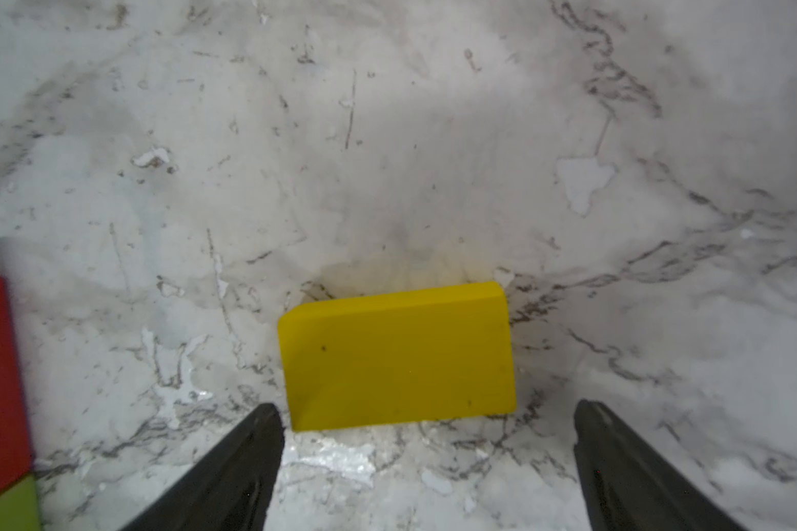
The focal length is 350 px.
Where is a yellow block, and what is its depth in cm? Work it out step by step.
Position in the image: (406, 356)
Edges: (284, 369), (510, 346)
Size in pixels = √((510 - 284)² + (369 - 346)²) = 227 px
Physical size ≈ 6.0 cm
Distance = focal length · physical size / size in pixels = 350 · 6.0 / 227 = 9.3 cm
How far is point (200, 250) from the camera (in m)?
0.105
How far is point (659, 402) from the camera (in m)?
0.103
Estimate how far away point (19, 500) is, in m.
0.106
